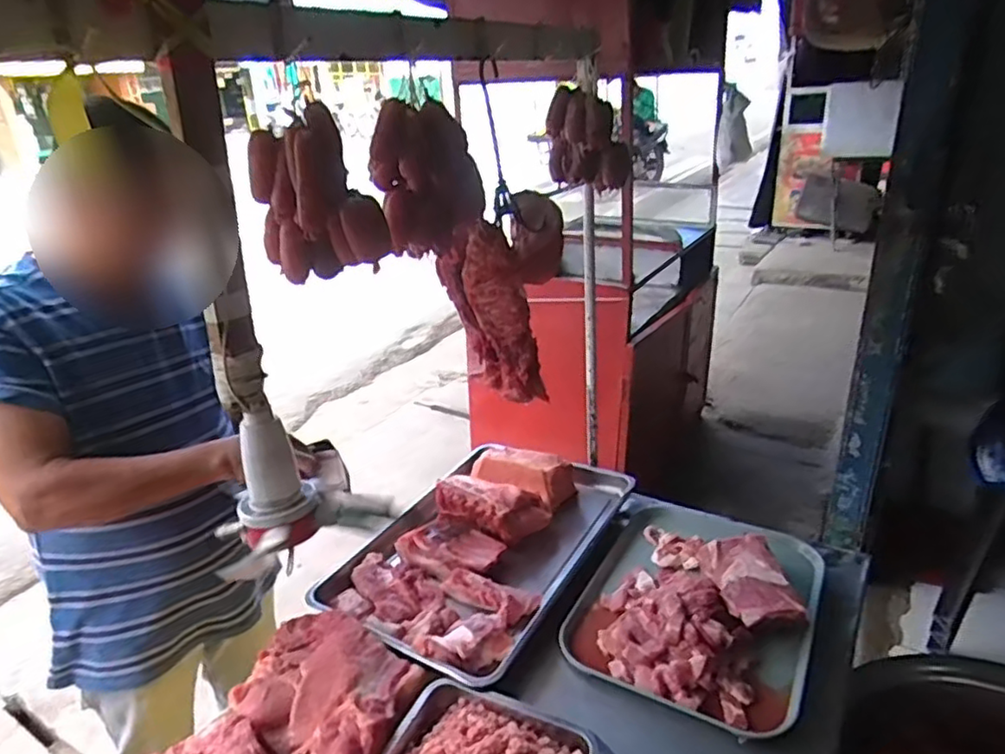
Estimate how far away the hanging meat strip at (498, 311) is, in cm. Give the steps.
Edge pixels: (478, 221), (519, 402)
Actual size ≈ 27.0 cm
Size in the image = √((519 - 478)² + (402 - 221)²) = 186 px
Focal length ≈ 640 px
Distance = focal length · actual size / size in the image = 640 · 27.0 / 186 = 92.9 cm
